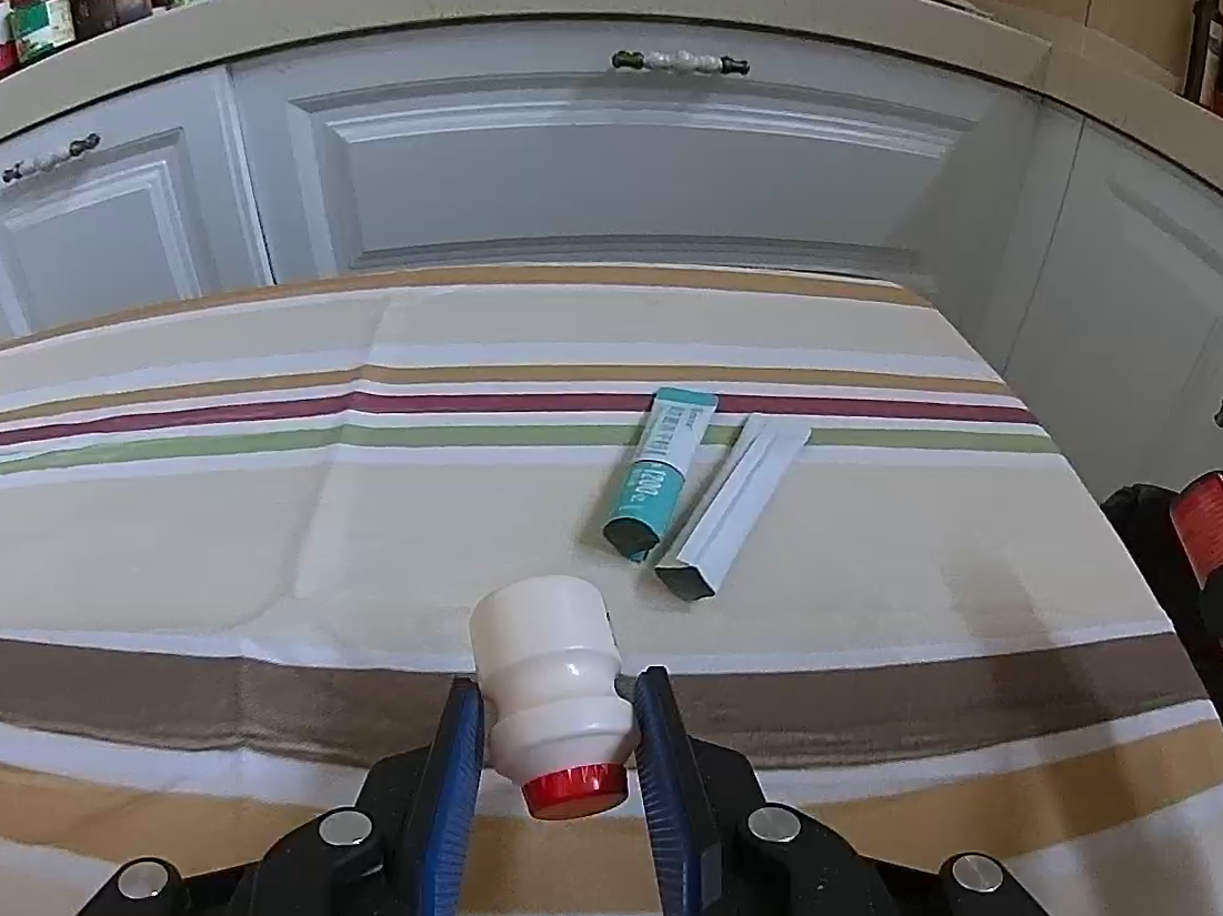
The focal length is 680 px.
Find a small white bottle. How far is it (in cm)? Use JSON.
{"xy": [544, 643], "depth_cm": 11.1}
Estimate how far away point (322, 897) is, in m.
0.063
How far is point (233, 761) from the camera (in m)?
0.150
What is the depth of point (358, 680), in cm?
16.8
